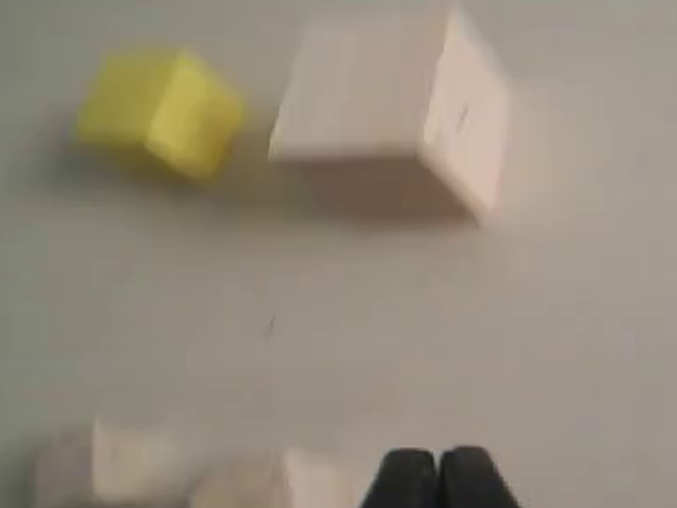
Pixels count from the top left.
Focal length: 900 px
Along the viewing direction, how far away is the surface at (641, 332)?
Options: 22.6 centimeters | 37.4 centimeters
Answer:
37.4 centimeters
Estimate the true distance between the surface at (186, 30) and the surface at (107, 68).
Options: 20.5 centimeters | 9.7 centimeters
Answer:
9.7 centimeters
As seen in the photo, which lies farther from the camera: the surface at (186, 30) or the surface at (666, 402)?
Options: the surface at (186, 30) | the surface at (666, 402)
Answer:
the surface at (186, 30)
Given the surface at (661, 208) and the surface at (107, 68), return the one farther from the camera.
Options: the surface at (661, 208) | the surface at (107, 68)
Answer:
the surface at (107, 68)
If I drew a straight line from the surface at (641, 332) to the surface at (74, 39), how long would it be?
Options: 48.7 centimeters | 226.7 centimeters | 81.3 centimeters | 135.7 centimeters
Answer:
48.7 centimeters
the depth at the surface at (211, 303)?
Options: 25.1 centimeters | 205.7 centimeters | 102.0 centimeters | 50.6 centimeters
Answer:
50.6 centimeters
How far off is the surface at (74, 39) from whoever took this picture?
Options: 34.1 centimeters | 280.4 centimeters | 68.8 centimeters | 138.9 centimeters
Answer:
68.8 centimeters
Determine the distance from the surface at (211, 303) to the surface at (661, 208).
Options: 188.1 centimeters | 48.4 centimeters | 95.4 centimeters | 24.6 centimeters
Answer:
24.6 centimeters
